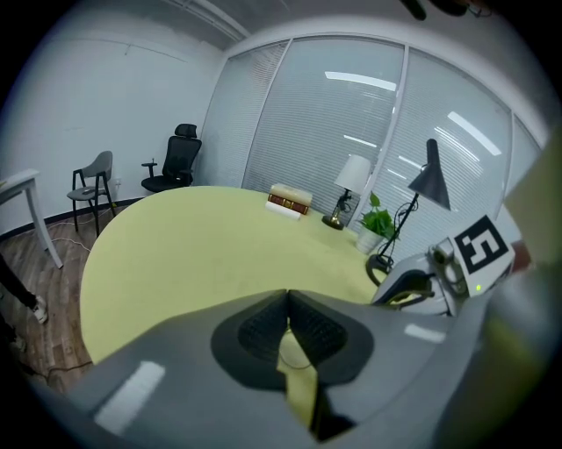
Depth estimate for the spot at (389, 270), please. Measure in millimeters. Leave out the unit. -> 376
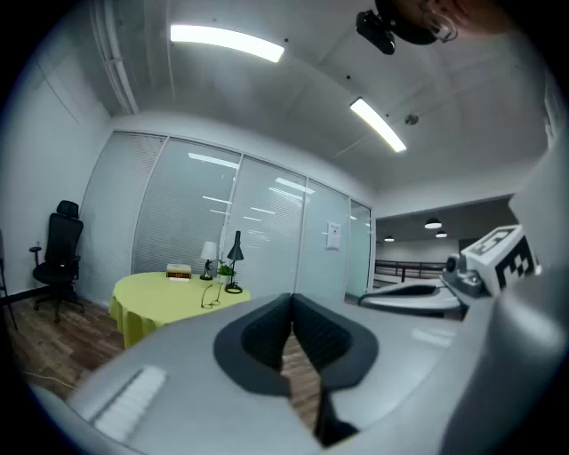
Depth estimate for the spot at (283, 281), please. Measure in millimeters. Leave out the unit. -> 1834
